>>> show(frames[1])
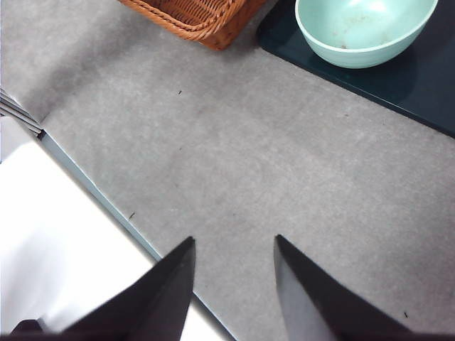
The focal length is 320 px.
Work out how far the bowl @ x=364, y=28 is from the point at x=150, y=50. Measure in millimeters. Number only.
270

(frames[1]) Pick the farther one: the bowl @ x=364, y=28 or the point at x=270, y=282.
bowl @ x=364, y=28

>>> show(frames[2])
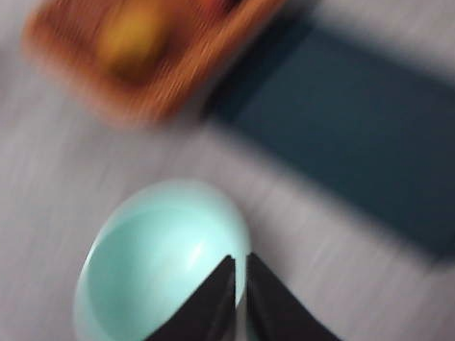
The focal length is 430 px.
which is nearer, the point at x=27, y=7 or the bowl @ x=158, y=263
bowl @ x=158, y=263

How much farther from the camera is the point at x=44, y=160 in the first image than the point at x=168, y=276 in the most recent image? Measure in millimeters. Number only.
63

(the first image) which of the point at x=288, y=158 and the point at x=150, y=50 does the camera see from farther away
point at x=150, y=50

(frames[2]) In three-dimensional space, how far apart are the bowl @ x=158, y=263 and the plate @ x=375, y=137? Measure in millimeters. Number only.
220

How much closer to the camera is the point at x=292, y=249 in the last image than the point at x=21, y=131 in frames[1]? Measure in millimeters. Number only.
106

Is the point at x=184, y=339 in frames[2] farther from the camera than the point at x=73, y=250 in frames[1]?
No.

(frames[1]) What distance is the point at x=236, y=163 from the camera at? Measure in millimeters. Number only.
336

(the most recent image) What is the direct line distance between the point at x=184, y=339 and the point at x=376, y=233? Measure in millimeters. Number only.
301

